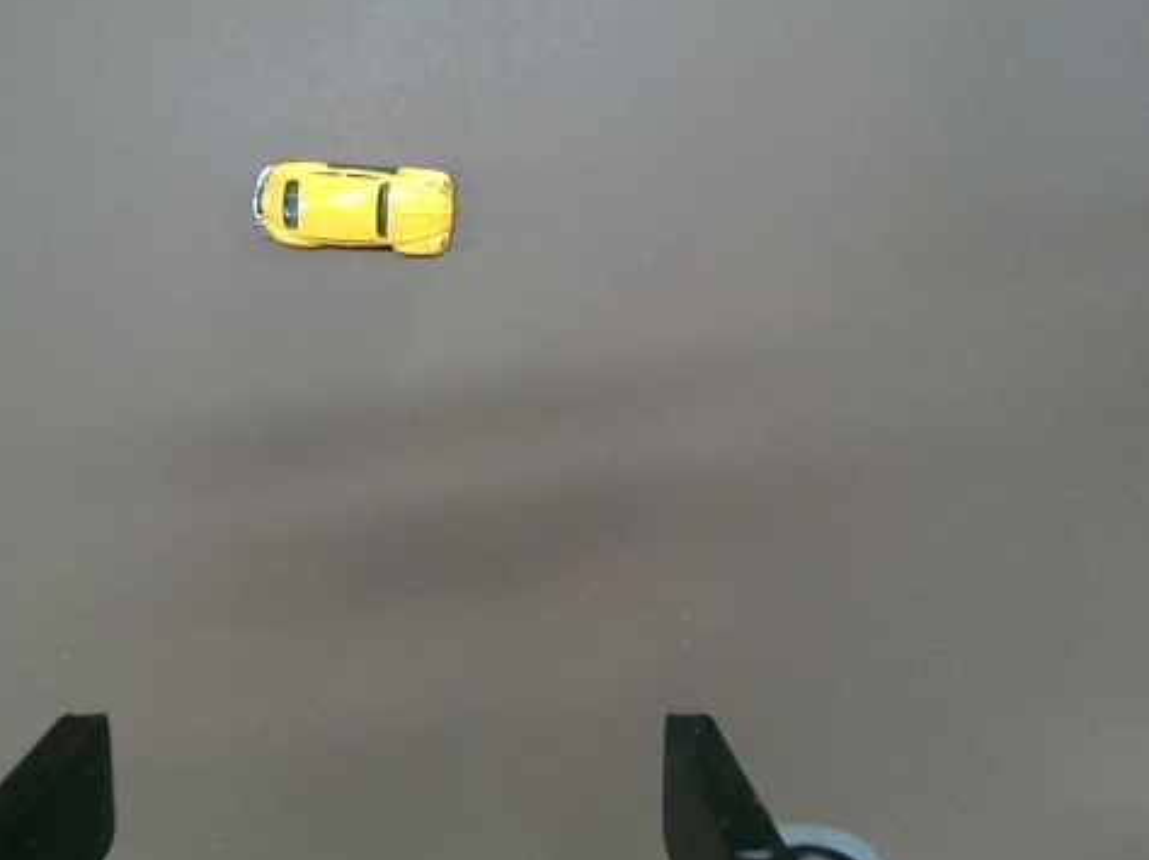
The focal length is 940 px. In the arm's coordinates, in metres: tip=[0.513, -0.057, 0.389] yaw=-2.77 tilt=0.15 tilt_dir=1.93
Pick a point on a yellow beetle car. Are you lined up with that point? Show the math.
Yellow beetle car: at (311, 204)
Going straight down, the gripper lands at: (433, 328)
Error right in the picture ~ -0.062 m
Error up in the picture ~ 0.075 m
Picture right, in the arm's axes = (cos(yaw), sin(yaw)) = (cos(-2.77), sin(-2.77)) = (-0.932, -0.363)
Picture up, in the arm's axes = (-sin(yaw), cos(yaw)) = (0.363, -0.932)
Move = error right * picture right + error up * picture up = -0.062 * (-0.932, -0.363) + 0.075 * (0.363, -0.932) = (0.085, -0.047) m
Goal = tip + move = (0.513, -0.057) + (0.085, -0.047) = (0.598, -0.104) m
Length of the move = sqrt(0.085**2 + (-0.047)**2) = 0.097 m
Lined up (within 0.02 m)? 0.097 >= 0.02, so no
